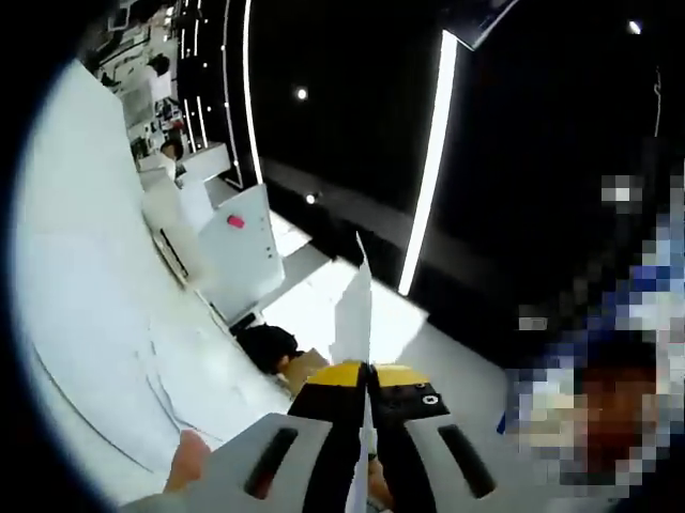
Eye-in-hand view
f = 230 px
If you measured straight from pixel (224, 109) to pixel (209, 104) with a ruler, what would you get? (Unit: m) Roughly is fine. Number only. 1.2
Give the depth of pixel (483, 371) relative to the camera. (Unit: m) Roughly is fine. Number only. 2.5
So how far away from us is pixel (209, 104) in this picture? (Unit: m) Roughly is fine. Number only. 4.1
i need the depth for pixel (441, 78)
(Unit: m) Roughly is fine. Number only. 1.2
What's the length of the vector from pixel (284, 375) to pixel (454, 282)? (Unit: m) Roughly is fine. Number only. 2.4
